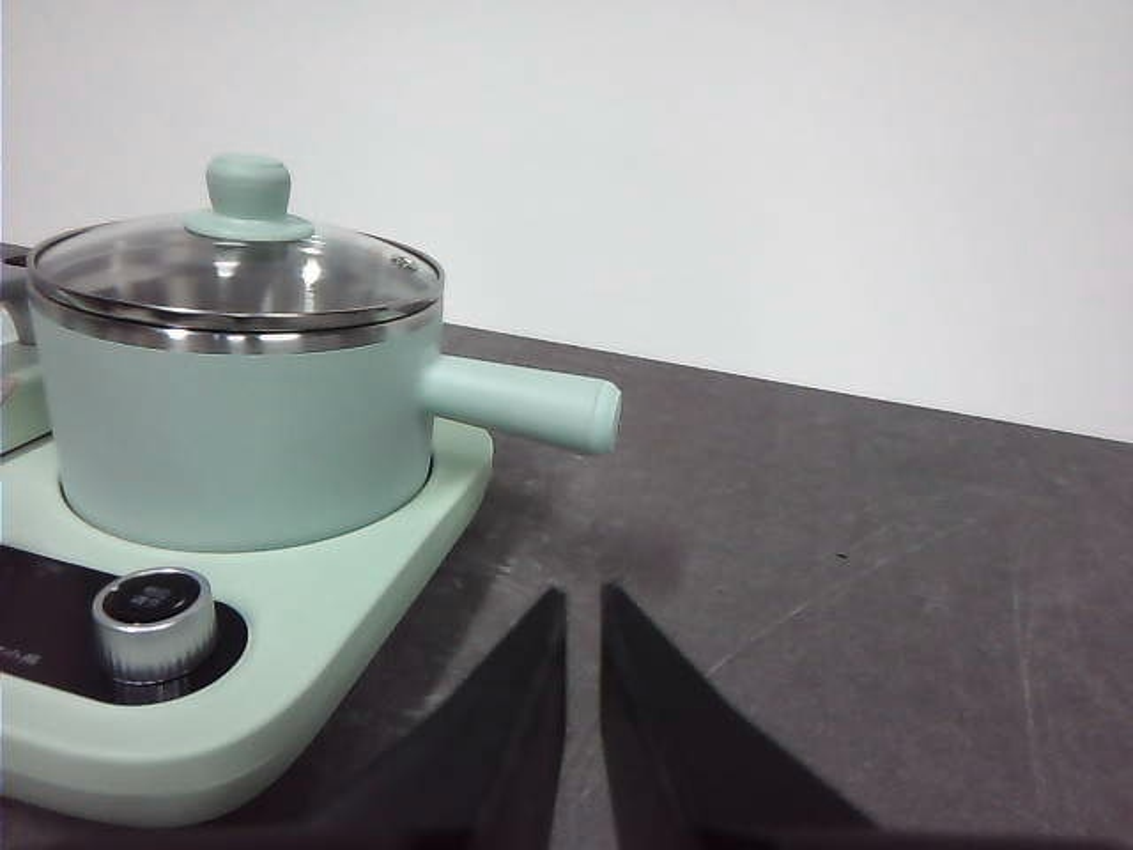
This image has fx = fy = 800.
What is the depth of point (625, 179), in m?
0.70
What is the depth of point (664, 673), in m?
0.09
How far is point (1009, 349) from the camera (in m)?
0.69
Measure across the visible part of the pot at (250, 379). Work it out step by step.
Real span ≈ 15.2 cm
Opposite edges: (252, 155), (366, 523)
Span in pixels = √((366 - 252)² + (523 - 155)²) = 385 px
